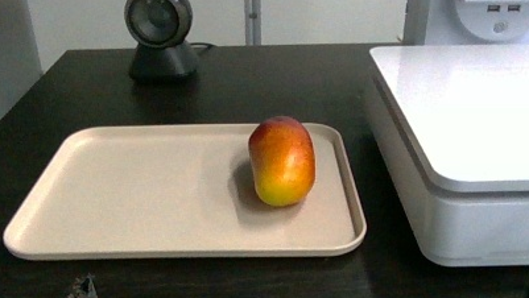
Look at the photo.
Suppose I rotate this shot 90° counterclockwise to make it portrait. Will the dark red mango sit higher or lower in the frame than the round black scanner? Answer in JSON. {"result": "higher"}
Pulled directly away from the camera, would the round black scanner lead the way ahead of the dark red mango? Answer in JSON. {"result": "yes"}
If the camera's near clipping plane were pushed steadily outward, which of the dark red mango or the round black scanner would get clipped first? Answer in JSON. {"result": "the dark red mango"}
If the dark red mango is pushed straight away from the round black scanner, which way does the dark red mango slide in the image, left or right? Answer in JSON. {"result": "right"}
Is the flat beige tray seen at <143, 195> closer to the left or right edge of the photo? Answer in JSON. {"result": "left"}
